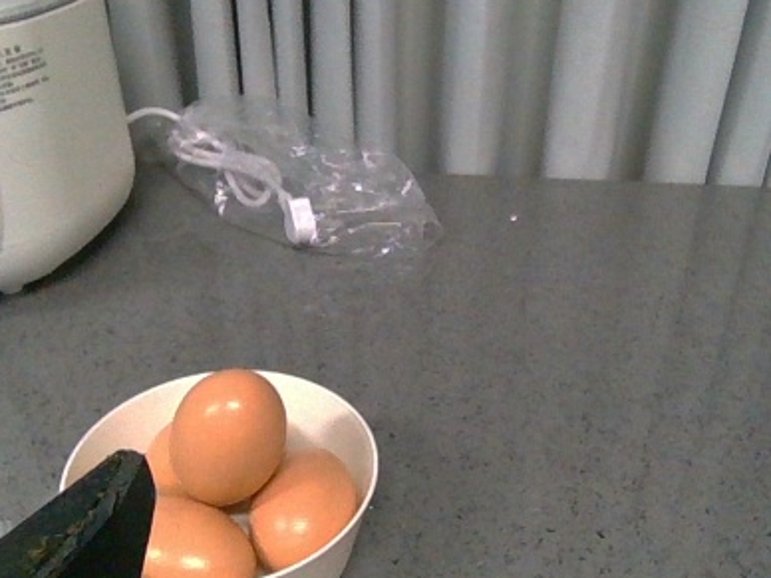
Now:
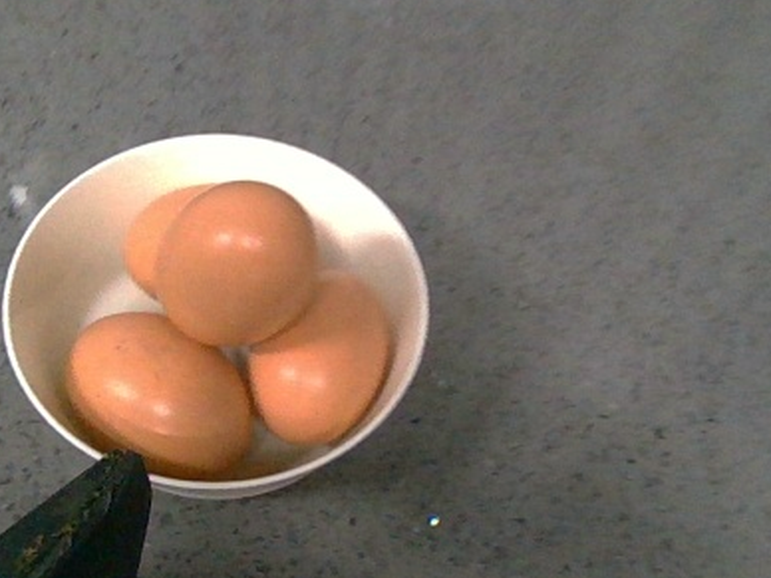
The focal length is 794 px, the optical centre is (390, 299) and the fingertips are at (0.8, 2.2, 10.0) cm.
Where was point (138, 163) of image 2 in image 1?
[148, 401]
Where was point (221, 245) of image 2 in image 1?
[211, 414]
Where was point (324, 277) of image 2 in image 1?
[297, 449]
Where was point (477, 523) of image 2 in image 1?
out of view
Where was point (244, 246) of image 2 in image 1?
[228, 409]
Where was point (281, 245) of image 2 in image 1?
[253, 405]
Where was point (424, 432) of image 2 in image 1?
[403, 568]
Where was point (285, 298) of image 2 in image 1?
[264, 448]
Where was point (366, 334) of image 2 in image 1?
[335, 480]
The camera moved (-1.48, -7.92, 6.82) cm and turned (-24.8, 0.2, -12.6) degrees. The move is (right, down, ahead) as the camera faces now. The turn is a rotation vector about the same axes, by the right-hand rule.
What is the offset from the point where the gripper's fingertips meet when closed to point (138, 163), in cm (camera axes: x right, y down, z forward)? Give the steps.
In image 1: (148, 401)
Lens distortion: small
Without the rotation = (148, 401) rotated by (24.8, -0.2, 12.6) degrees = (154, -9)
Disparity in y = -9 - 163 = -172 px
Pixels from centre = -9 - 299 = -308 px
Depth = (focal length * move down - pixels from centre * move ahead) / disparity = (794 * (-7.92) - (-308) * 6.82) / (-172) = (-6288.48 - (-2100.56)) / (-172) = -4187.92 / (-172) = 24.3 cm
Right of the camera = (x - centre x) * depth / focal length = (138 - 390) * 24.3 / 794 = -7.7 cm
Down from the camera = (y - centre y) * depth / focal length = (163 - 299) * 24.3 / 794 = -4.2 cm
Offset = (right, down, depth) - fingertips = (-7.7, -4.2, 24.3) - (0.8, 2.2, 10.0) = (-8.5, -6.4, 14.3) cm
Is that point where the fingertips would close? no
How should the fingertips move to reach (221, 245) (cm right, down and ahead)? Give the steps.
In image 1: (211, 414)
Lens distortion: small
Without the rotation = (211, 414) rotated by (24.8, -0.2, 12.6) degrees = (218, 20)
Disparity in y = 20 - 245 = -225 px
Pixels from centre = 20 - 299 = -279 px
Depth = (focal length * move down - pixels from centre * move ahead) / disparity = (794 * (-7.92) - (-279) * 6.82) / (-225) = (-6288.48 - (-1902.78)) / (-225) = -4385.7 / (-225) = 19.5 cm
Right of the camera = (x - centre x) * depth / focal length = (221 - 390) * 19.5 / 794 = -4.2 cm
Down from the camera = (y - centre y) * depth / focal length = (245 - 299) * 19.5 / 794 = -1.3 cm
Offset = (right, down, depth) - fingertips = (-4.2, -1.3, 19.5) - (0.8, 2.2, 10.0) = (-5.0, -3.5, 9.5) cm
Is that point where the fingertips would close? no
